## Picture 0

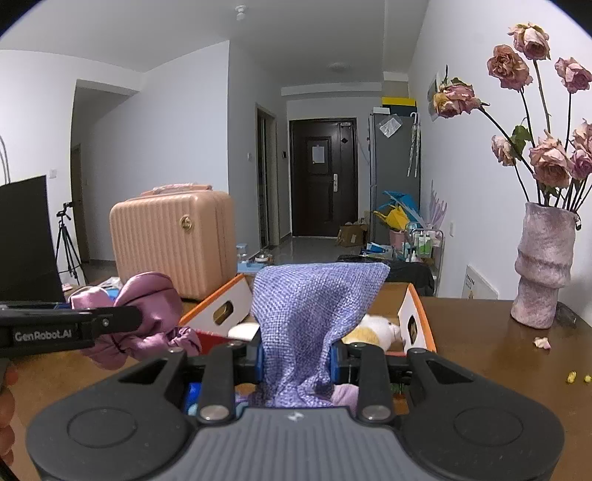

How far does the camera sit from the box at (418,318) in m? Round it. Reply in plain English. The camera depth at the box at (418,318) is 0.4 meters.
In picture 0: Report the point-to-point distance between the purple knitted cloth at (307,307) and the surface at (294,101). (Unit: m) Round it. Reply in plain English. The Euclidean distance from the purple knitted cloth at (307,307) to the surface at (294,101) measures 5.0 meters.
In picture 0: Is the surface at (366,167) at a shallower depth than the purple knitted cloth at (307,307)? no
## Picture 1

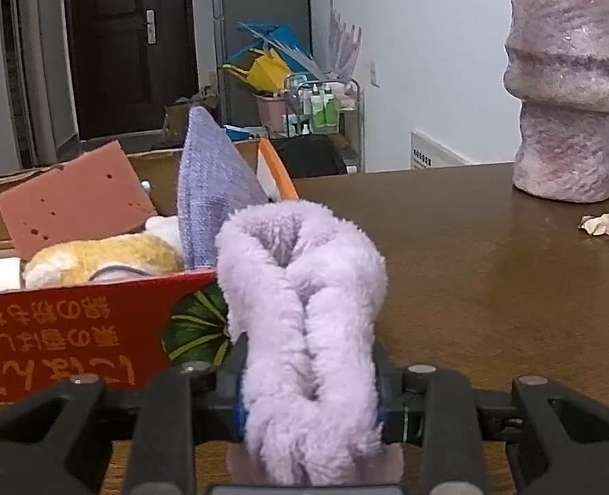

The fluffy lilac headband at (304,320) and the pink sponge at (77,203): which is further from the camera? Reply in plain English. Between the pink sponge at (77,203) and the fluffy lilac headband at (304,320), the one that lies farther from the camera is the pink sponge.
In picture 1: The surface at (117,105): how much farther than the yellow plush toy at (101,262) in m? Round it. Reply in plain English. The depth gap between the yellow plush toy at (101,262) and the farther surface at (117,105) is 4.1 meters.
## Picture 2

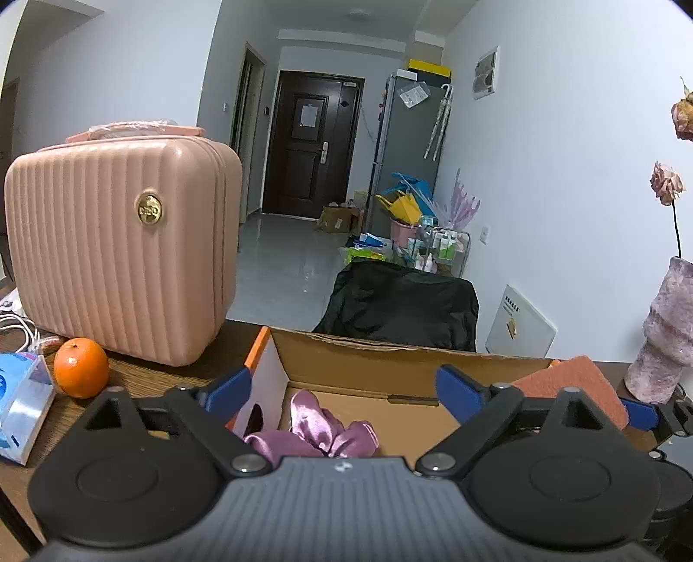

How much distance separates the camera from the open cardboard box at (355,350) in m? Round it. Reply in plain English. The distance from the camera to the open cardboard box at (355,350) is 0.3 meters.
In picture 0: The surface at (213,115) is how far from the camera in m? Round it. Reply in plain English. The range from the camera to the surface at (213,115) is 2.5 meters.
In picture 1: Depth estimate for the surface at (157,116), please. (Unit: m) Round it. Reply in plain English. The distance between the lens and the surface at (157,116) is 4.5 meters.
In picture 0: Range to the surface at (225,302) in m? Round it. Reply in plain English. The distance between the camera and the surface at (225,302) comes out to 0.5 meters.
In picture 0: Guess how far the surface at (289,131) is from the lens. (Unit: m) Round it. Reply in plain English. The camera sees the surface at (289,131) at a depth of 4.5 meters.
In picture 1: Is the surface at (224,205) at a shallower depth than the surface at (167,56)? yes
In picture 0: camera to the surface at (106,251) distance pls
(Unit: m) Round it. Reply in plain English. The z-distance from the camera to the surface at (106,251) is 3.4 meters.
